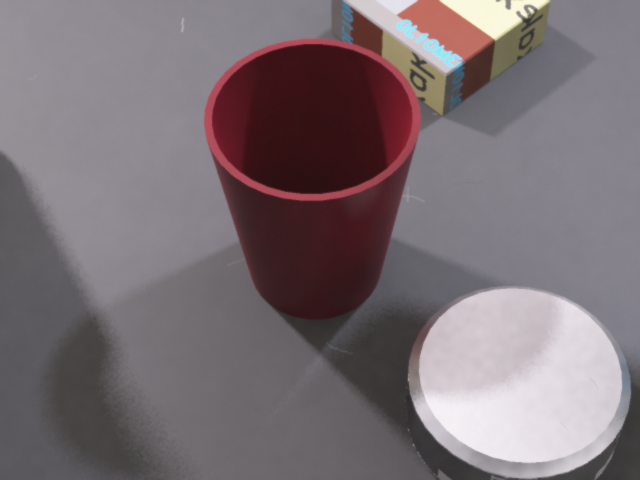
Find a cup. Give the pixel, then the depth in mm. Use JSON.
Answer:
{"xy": [313, 146], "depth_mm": 565}

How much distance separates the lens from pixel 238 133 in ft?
1.757

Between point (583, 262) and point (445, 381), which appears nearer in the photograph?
point (445, 381)

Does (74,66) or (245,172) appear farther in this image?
(74,66)

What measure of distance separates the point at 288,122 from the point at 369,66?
0.156 ft

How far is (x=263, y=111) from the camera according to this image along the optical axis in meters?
0.542

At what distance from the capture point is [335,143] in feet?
1.843

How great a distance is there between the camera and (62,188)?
608 mm

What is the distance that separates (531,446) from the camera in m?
0.488

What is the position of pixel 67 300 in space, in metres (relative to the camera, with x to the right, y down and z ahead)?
(-0.108, 0.026, 0.571)

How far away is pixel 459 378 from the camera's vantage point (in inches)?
19.90

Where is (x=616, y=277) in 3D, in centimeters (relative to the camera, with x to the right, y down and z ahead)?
(12.8, 1.6, 57.5)

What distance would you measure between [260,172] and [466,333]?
0.113 m

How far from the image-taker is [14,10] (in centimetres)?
67.8

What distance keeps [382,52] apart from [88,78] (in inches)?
5.66

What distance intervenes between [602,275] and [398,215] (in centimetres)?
9.3

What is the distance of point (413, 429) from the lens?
0.515 metres

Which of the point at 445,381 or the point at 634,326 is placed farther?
the point at 634,326
